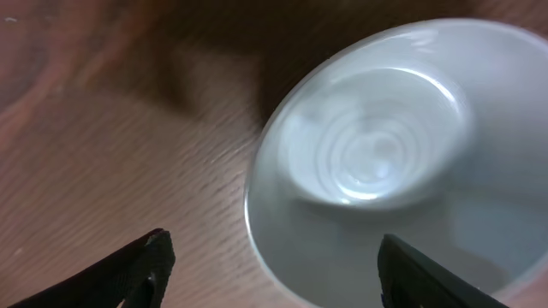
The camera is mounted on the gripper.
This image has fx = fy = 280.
Taking depth into account, the pale grey bowl at (376, 162) and the spot at pixel (34, 58) are 6.5 inches apart.
Between the spot at pixel (324, 193) and the spot at pixel (360, 142), the distance is 1.3 inches.
Seen from the camera, the pale grey bowl at (376, 162) lies at a depth of 5.4 inches.
The distance from the camera to the spot at pixel (324, 193) is 5.7 inches.
In the comparison between the spot at pixel (318, 238) and the spot at pixel (236, 275), the closer to the camera is the spot at pixel (318, 238).
